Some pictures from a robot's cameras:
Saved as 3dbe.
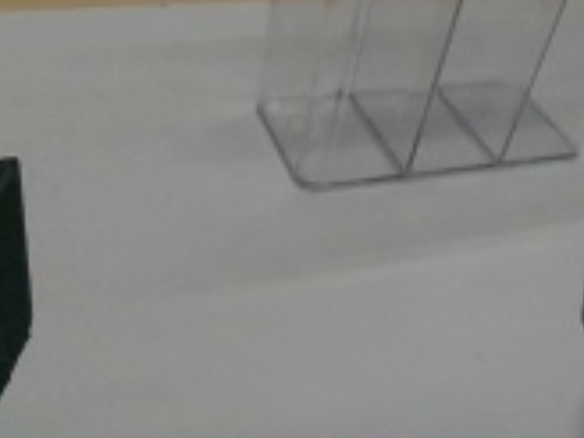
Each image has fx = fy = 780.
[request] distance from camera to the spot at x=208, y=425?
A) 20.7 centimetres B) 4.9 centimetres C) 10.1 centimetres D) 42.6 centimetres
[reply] A
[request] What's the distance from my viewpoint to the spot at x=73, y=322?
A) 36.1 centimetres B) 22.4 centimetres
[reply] B
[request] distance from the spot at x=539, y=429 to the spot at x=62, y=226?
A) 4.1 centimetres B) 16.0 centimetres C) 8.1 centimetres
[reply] B
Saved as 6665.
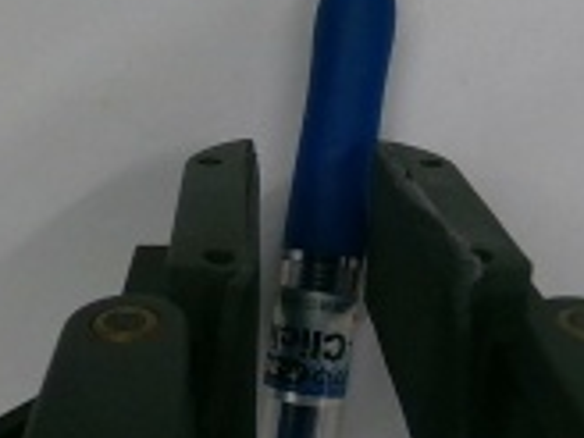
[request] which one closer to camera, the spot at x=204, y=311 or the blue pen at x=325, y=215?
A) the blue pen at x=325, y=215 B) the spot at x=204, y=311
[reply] B
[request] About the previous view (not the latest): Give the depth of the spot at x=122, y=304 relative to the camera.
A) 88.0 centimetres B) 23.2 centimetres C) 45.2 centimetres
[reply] B
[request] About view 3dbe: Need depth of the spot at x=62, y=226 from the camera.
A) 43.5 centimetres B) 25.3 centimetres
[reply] B
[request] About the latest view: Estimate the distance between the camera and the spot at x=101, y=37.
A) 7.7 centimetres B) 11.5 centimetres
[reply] B
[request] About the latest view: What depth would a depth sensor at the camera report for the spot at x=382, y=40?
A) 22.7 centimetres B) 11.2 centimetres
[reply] B
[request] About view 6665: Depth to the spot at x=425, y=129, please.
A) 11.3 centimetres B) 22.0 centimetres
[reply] A
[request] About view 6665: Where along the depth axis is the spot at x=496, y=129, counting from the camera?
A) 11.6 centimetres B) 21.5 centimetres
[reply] A
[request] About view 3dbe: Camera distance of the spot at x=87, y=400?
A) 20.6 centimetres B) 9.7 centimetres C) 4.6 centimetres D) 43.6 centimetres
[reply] A
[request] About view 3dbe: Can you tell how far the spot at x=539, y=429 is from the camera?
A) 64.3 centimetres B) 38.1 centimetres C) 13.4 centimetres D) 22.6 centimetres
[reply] D
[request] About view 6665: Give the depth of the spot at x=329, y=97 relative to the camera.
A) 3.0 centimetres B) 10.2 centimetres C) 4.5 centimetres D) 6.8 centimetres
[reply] B
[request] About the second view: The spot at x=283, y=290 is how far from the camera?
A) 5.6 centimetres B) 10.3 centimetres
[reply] B
